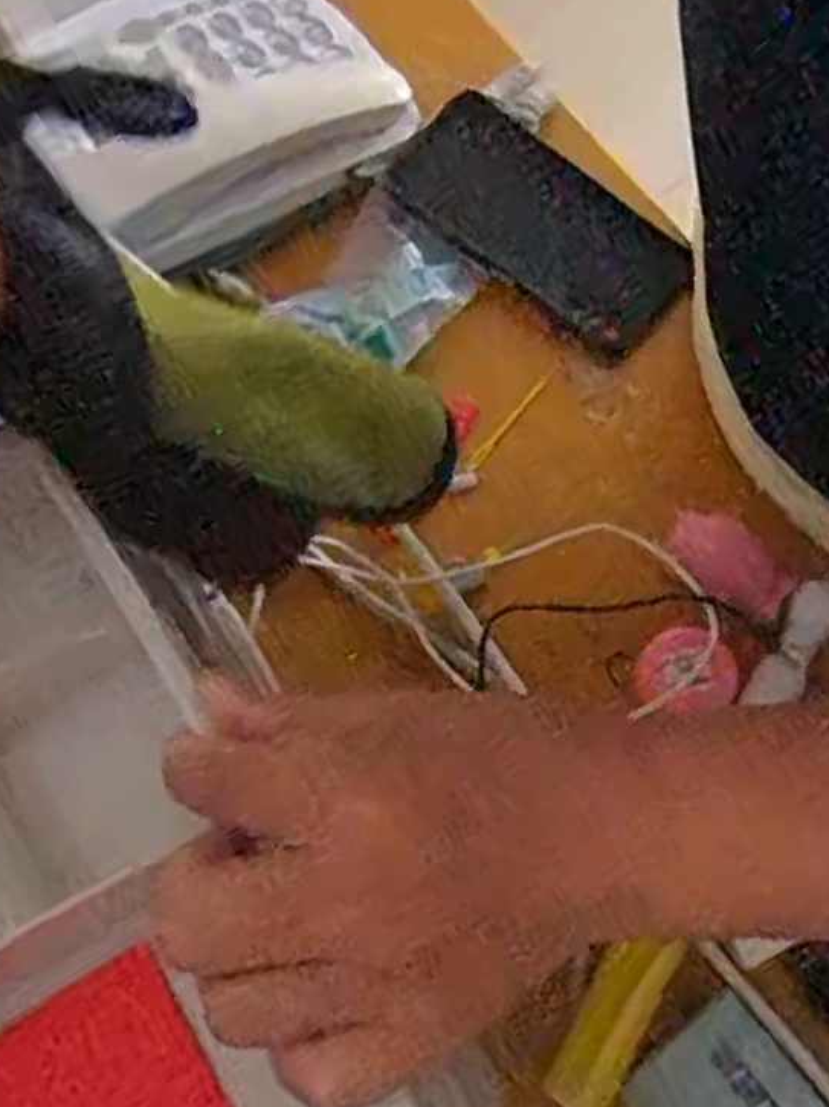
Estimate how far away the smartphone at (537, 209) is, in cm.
59.8
